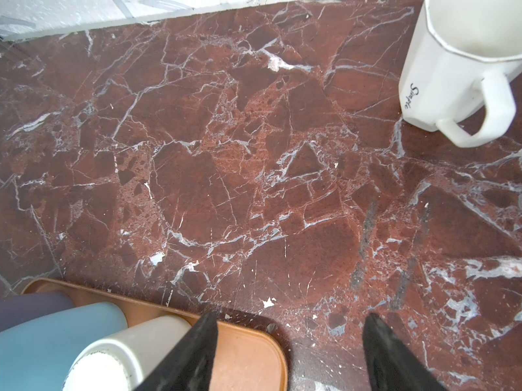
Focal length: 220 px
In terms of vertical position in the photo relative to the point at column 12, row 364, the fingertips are further up.
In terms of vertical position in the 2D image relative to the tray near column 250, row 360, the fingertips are further up.
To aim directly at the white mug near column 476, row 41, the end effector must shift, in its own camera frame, up.
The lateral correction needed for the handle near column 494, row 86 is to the right.
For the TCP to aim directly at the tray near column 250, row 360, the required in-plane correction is 3.6 centimetres to the left and 15.9 centimetres down.
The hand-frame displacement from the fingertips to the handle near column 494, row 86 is 13.7 centimetres to the right, 8.4 centimetres up and 9.6 centimetres forward.
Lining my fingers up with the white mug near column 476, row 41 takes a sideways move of 17.4 centimetres to the right.
